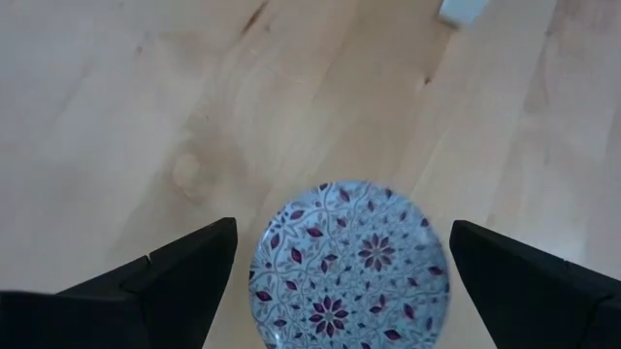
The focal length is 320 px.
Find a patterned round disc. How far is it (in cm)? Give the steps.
Pixel: (350, 267)
Edge pixels: (251, 264), (446, 264)
Apparent span = 446 - 251 = 195 px
True span ≈ 6.0 cm
Distance = focal length · true span / apparent span = 320 · 6.0 / 195 = 9.8 cm
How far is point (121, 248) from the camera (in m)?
0.13
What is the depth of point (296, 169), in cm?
14.1
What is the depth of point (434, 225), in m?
0.14
